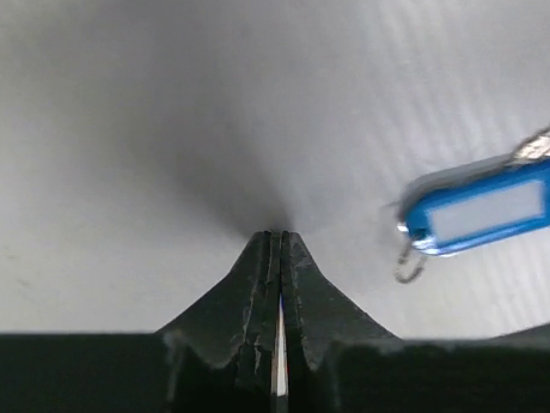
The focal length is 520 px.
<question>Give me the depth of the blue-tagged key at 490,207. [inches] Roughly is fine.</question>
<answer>5 inches</answer>
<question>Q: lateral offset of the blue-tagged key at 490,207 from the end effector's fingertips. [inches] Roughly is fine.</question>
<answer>Right: 2 inches</answer>
